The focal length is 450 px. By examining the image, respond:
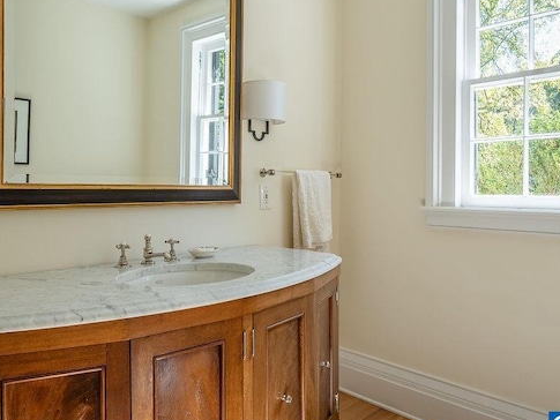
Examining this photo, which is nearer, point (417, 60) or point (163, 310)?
point (163, 310)

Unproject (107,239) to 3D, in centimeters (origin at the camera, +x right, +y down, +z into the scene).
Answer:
(-63, 11, 160)

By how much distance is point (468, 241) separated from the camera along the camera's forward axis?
218cm

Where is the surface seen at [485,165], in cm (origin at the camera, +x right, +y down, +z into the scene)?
(98, -21, 218)

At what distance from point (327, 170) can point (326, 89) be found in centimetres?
46

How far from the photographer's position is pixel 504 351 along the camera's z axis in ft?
6.85

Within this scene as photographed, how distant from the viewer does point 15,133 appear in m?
1.36

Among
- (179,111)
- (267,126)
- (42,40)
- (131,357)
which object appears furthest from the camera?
(267,126)

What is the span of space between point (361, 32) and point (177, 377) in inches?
84.6

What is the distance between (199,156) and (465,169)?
130 cm

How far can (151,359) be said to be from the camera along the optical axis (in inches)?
42.7

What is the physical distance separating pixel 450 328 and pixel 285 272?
1.20m

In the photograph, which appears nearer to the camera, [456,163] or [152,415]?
[152,415]

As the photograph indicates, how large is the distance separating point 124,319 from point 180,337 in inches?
6.7

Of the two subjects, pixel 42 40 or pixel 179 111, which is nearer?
pixel 42 40

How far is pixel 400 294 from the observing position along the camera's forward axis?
243 centimetres

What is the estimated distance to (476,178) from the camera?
7.29ft

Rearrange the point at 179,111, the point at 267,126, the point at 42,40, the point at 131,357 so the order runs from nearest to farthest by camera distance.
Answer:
the point at 131,357
the point at 42,40
the point at 179,111
the point at 267,126

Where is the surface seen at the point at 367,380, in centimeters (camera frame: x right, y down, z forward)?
(49, 96, 255)

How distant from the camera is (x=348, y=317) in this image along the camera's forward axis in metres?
2.67

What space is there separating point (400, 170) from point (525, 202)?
0.60 metres

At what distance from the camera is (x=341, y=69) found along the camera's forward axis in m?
2.65

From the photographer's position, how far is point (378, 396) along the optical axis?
2.51 m
